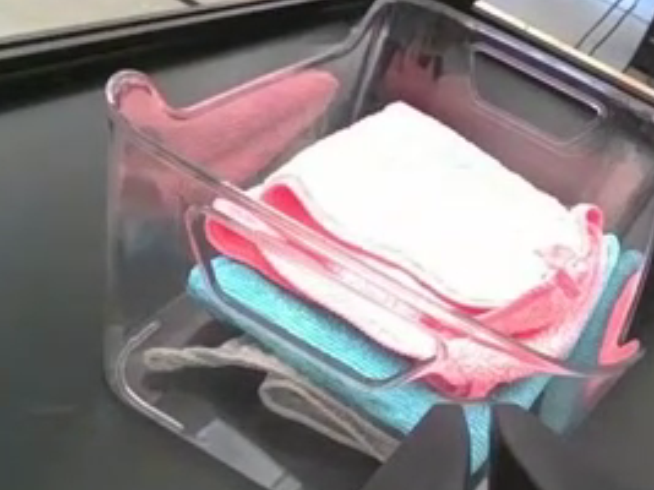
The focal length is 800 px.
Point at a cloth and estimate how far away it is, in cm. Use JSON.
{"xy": [432, 216], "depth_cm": 33.0}
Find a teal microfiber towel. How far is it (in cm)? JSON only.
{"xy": [398, 405], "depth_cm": 27.4}
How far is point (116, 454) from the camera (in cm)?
26.3
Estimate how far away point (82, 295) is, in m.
0.316
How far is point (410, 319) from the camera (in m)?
0.281
